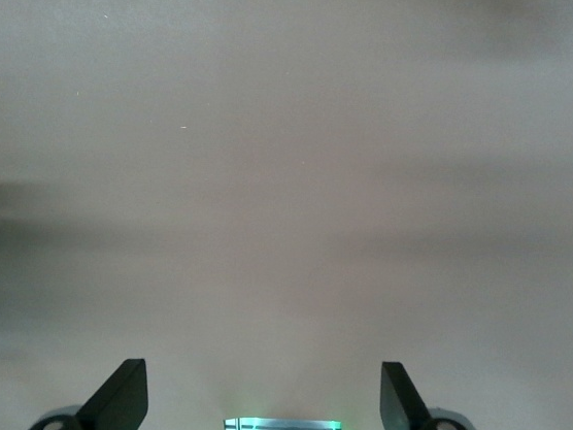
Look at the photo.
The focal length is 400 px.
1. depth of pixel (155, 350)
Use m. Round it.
That's 0.62 meters.
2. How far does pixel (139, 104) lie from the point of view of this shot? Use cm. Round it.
Somewhere near 49 centimeters.
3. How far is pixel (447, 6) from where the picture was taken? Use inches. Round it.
Its depth is about 17 inches.
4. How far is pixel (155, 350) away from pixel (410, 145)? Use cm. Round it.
That's roughly 48 centimeters.
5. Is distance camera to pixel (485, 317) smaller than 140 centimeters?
yes
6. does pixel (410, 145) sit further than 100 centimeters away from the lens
no
